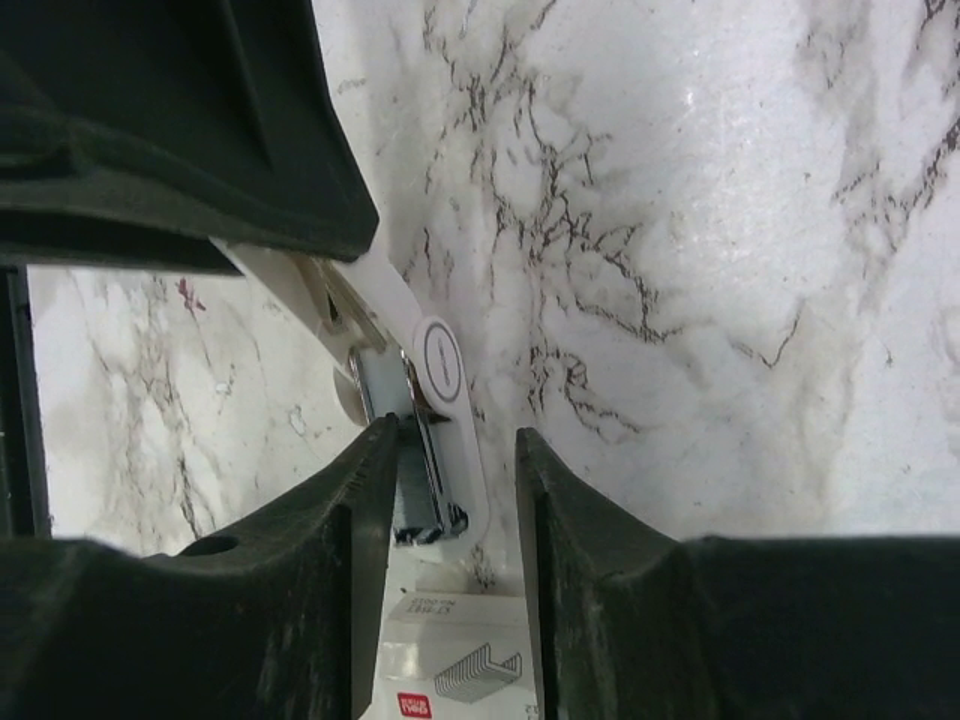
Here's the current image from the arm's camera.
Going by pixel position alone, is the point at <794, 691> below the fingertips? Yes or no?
Yes
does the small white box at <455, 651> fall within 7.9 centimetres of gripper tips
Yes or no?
Yes
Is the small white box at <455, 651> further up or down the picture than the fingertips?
Down
